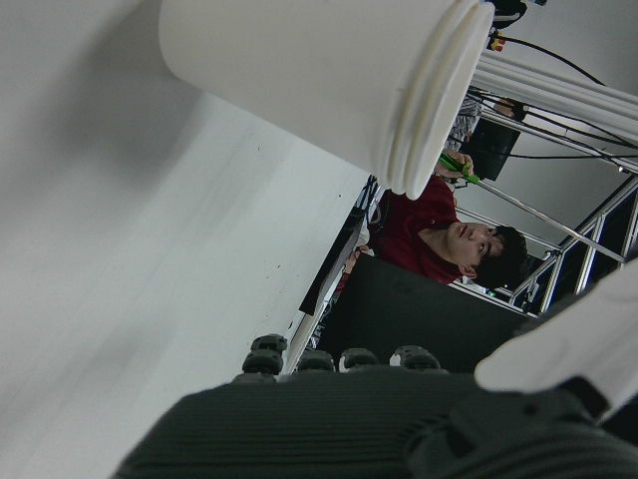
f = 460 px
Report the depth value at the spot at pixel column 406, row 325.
77.4 centimeters
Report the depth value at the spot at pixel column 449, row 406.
9.0 centimeters
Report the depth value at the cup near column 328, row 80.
15.8 centimeters
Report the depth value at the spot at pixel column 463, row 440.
7.8 centimeters
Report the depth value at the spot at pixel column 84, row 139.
17.5 centimeters
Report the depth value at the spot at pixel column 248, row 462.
8.1 centimeters
